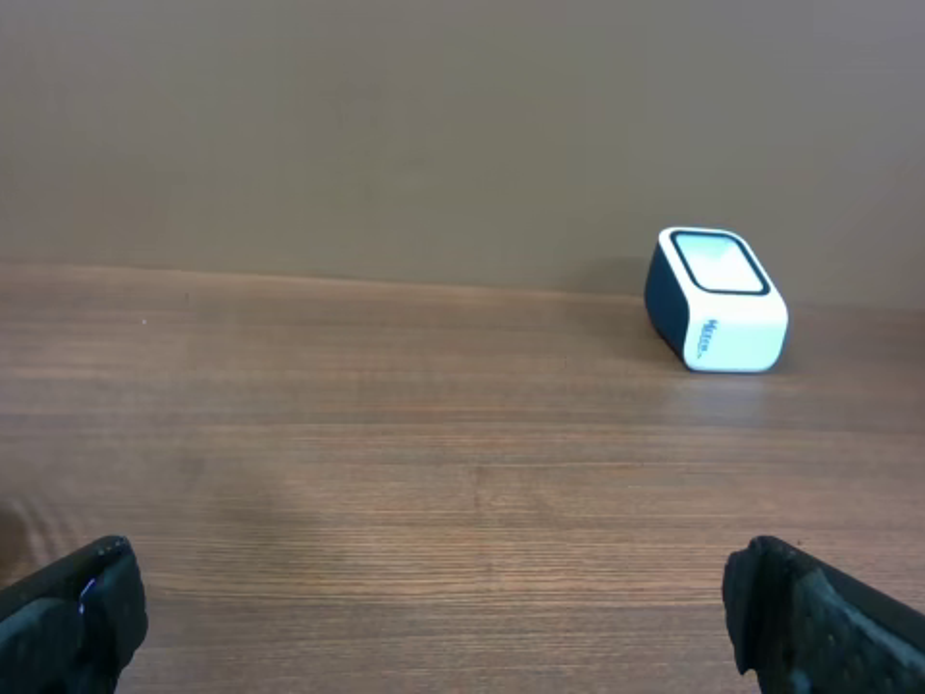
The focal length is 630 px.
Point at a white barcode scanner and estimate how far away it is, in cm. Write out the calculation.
Location: (715, 305)
Edges: (646, 299), (781, 299)
Span in the image = 781 - 646 = 135 px
Actual span ≈ 11.4 cm
Distance = focal length · actual span / span in the image = 630 · 11.4 / 135 = 53.2 cm
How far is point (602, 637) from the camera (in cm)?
29.7
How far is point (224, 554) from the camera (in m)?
0.319
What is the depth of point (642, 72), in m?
0.561
